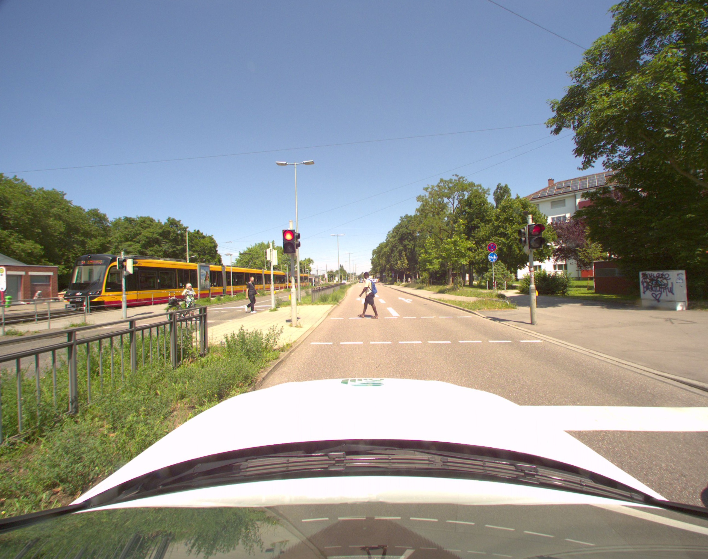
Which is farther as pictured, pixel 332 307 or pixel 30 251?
pixel 30 251

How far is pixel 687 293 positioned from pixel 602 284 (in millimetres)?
8240

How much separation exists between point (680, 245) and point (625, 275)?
2548 millimetres

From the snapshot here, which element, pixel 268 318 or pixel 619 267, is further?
pixel 619 267

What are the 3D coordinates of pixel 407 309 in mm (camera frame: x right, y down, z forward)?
(2378, 1502, 12960)

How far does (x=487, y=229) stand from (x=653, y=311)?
2662 cm

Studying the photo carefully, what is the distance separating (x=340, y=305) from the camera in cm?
1556

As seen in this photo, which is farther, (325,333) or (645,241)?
(645,241)

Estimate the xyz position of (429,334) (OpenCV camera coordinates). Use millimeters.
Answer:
(1875, 1483, 7015)

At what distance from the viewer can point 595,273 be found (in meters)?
18.5

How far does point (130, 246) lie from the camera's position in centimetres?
5188

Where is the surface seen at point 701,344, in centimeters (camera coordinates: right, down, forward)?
(671, 128, 519)

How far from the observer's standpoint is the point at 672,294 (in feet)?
30.6

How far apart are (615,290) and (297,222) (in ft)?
68.4

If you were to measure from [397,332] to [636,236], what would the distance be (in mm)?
11989

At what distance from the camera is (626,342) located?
571cm

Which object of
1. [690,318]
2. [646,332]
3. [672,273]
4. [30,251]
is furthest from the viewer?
[30,251]

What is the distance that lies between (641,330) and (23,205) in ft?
243

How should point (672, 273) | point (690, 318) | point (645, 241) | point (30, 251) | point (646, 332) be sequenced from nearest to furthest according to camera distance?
point (646, 332)
point (690, 318)
point (672, 273)
point (645, 241)
point (30, 251)

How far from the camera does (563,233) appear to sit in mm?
30396

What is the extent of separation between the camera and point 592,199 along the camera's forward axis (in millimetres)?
12781

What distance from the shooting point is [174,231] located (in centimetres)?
5383

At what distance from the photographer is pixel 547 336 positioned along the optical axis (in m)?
6.69
